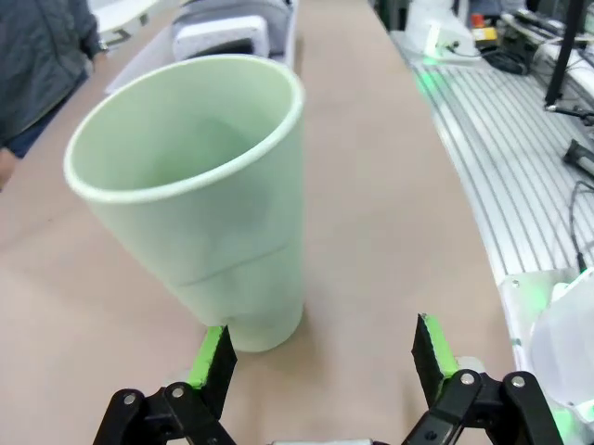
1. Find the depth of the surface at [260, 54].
Looks like 0.433 m.
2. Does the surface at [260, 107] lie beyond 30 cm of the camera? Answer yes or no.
No
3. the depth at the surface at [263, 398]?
About 0.192 m.
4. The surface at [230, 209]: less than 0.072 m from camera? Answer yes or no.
No
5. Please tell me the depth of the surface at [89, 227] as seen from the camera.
It's 0.292 m away.
